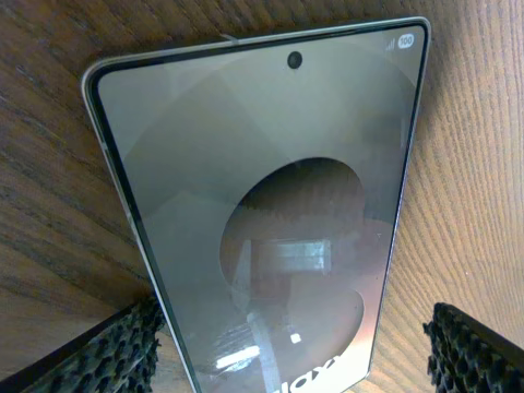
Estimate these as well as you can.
Prompt: How far is the fingertip position from the phone? Give it in inches.
Response: Something like 2.1 inches.

